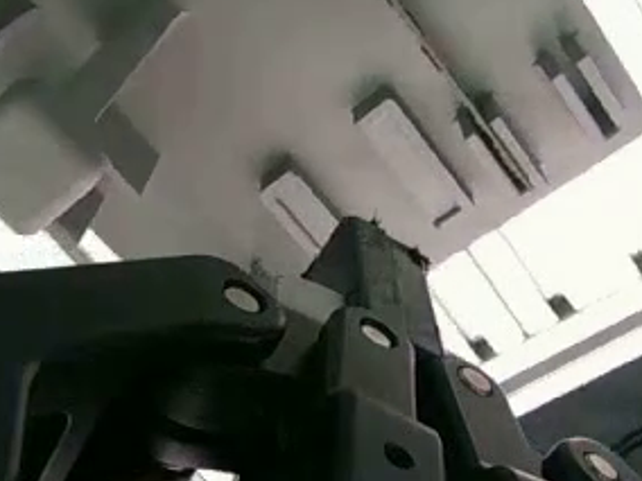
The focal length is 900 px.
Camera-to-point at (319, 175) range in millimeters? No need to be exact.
360

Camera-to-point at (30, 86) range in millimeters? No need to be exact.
212

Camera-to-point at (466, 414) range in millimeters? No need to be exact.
116

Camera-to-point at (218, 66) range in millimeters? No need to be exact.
342

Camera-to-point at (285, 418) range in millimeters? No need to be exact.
109

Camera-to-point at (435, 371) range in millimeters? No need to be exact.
126

